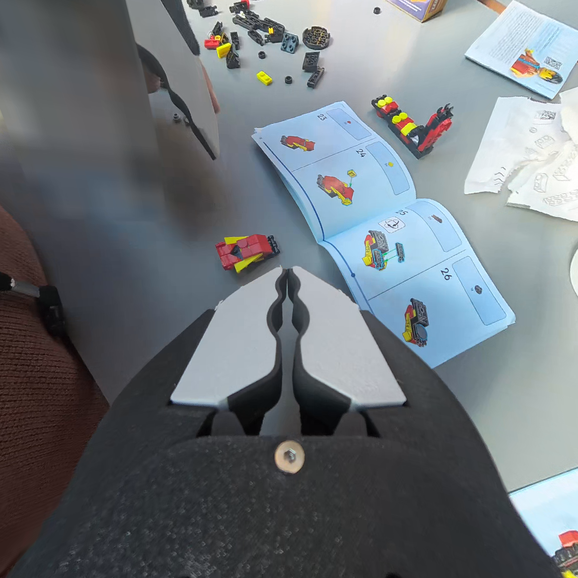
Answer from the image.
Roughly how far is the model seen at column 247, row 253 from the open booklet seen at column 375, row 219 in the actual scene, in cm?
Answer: 11.5 centimetres
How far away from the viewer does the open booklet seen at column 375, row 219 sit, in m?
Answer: 0.210 metres
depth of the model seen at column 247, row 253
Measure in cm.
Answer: 18.7 centimetres
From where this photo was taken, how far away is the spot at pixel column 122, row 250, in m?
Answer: 0.206 metres
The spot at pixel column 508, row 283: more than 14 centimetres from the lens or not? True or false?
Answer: True
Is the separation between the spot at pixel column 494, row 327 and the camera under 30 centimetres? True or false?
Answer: True
